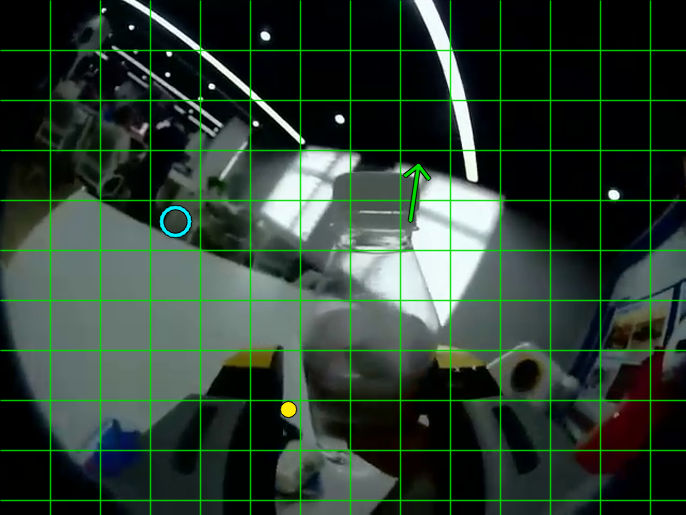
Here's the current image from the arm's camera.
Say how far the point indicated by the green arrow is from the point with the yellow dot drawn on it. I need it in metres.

About 3.28 m

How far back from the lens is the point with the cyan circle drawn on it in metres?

About 2.36 m

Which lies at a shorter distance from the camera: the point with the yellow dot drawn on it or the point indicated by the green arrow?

The point with the yellow dot drawn on it

